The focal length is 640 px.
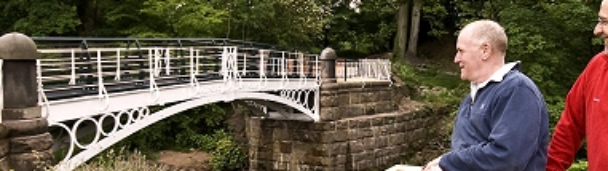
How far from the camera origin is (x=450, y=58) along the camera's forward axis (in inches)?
1090

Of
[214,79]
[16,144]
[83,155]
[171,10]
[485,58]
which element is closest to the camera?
[485,58]

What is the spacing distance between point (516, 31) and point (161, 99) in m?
9.24

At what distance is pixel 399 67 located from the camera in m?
21.9

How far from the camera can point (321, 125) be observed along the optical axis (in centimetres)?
1646

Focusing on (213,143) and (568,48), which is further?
(213,143)

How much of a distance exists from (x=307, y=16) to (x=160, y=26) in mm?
5643

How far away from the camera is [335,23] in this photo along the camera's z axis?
27.6 meters

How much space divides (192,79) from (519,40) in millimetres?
8286

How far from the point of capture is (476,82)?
247 cm

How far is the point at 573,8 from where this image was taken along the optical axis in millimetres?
14488

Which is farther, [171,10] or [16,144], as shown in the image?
[171,10]

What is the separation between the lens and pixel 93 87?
7653 mm

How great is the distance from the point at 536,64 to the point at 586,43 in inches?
88.8

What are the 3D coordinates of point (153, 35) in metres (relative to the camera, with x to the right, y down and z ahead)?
(-4.07, -1.34, 17.32)

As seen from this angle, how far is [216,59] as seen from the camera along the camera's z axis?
41.3 ft

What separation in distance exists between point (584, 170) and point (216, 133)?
1523 cm

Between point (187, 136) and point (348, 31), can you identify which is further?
point (348, 31)

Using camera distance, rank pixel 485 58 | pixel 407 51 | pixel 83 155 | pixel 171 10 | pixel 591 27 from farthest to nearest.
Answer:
pixel 407 51, pixel 171 10, pixel 591 27, pixel 83 155, pixel 485 58

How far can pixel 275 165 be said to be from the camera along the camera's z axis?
1703 centimetres

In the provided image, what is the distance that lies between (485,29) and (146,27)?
16.9m

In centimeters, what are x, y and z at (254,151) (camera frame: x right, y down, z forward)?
(-134, 177, 1734)

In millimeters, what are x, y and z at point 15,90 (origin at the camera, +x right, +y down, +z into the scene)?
(-2714, 44, 5958)
